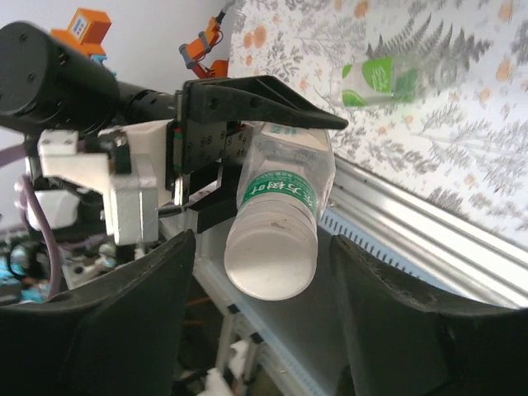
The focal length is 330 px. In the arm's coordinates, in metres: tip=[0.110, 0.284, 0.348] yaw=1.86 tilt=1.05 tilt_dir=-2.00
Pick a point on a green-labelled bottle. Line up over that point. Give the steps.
Green-labelled bottle: pixel (375, 82)
Spot straight below the gripper: (261, 238)
Gap right in the picture: about -0.140 m (as if seen from straight overhead; perspective puts the point's pixel right of the landing spot)
Gap up in the picture: about 0.091 m
Picture right, in the arm's axes = (cos(yaw), sin(yaw)) = (cos(1.86), sin(1.86)) = (-0.285, 0.958)
Picture up, in the arm's axes = (-sin(yaw), cos(yaw)) = (-0.958, -0.285)
Move = gap right * picture right + gap up * picture up = -0.140 * (-0.285, 0.958) + 0.091 * (-0.958, -0.285) = (-0.047, -0.160) m
New position = tip + move = (0.110, 0.284) + (-0.047, -0.160) = (0.063, 0.124) m
Length of the move = sqrt((-0.047)^2 + (-0.160)^2) = 0.167 m
Lined up before the move (within 0.02 m)? 0.167 >= 0.02, so no
